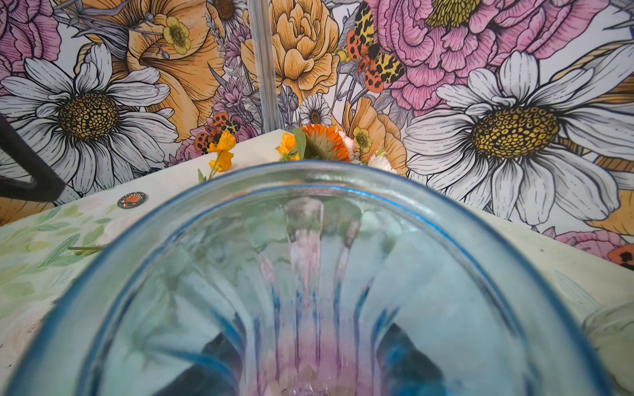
[request] If I drew a straight line from point [117, 232] to point [256, 347], how long would it be?
A: 21.1 cm
B: 44.7 cm
C: 94.9 cm
[reply] B: 44.7 cm
[request] If I drew a straight line from point [130, 188] to point [88, 250], how long would it be?
A: 17.5 cm
B: 37.2 cm
C: 8.3 cm
[reply] A: 17.5 cm
[request] If I drew a straight line from point [206, 341] to point [61, 139], how long would it be?
A: 29.6 cm
B: 64.8 cm
[reply] B: 64.8 cm
[request] farther from camera: point [117, 232] or point [206, 341]?
A: point [206, 341]
B: point [117, 232]
[reply] B: point [117, 232]
[request] Determine whether point [130, 188] or point [275, 172] is closer to the camera.
A: point [130, 188]
B: point [275, 172]
[reply] B: point [275, 172]
[request] Depth estimate for point [256, 347], please.
A: 15.0 cm
B: 7.7 cm
[reply] B: 7.7 cm
